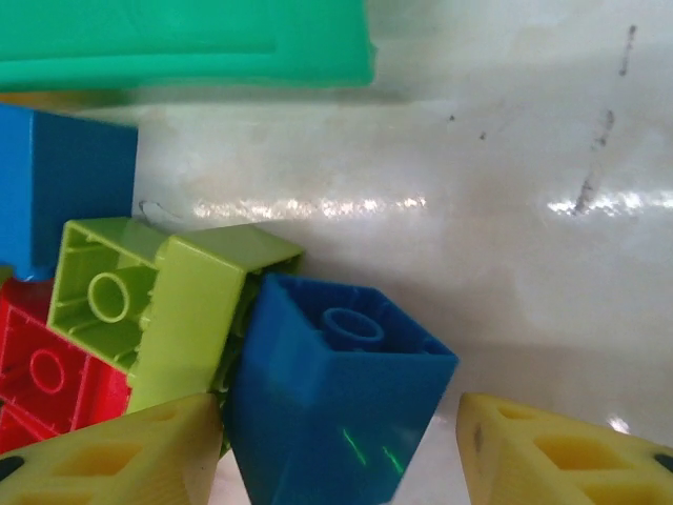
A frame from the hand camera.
In the picture, if the lime green brick @ (189, 316) slid a little to the right, would the sideways gap between the lime green brick @ (189, 316) and the tilted blue brick @ (326, 347) widen?
No
From which side should air be blown at the lime green brick @ (189, 316) to move it away from the photo's middle, right or left?
Right
